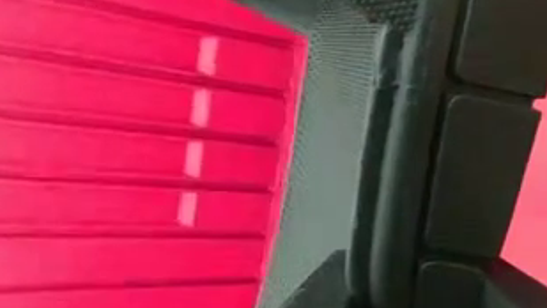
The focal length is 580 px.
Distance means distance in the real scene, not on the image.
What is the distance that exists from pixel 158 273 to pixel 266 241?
0.231 ft

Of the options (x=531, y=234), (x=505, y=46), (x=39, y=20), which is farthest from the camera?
(x=39, y=20)

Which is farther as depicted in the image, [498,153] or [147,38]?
[147,38]

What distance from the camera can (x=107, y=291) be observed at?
1.139ft

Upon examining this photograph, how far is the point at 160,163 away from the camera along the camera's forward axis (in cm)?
34.8

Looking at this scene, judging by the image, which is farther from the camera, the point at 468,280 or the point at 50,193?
the point at 50,193

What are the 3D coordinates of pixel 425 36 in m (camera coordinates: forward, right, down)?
(0.078, 0.021, -0.016)

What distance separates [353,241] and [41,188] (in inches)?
10.76

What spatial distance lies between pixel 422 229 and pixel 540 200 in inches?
5.38

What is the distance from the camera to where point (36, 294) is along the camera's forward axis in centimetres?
33.3

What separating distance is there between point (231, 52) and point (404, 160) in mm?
281

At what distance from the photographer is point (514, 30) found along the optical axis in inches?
3.08

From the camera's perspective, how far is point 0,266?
32.4 cm

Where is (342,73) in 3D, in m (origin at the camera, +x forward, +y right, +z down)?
(0.109, 0.013, -0.015)

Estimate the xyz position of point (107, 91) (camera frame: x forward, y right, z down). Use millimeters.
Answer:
(329, -89, -34)

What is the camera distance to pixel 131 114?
13.26 inches

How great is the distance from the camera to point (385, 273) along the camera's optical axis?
84mm

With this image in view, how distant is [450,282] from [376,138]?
0.025m

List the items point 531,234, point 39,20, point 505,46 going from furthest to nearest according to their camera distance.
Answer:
1. point 39,20
2. point 531,234
3. point 505,46

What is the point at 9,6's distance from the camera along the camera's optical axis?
11.97 inches

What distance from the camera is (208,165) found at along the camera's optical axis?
0.359m
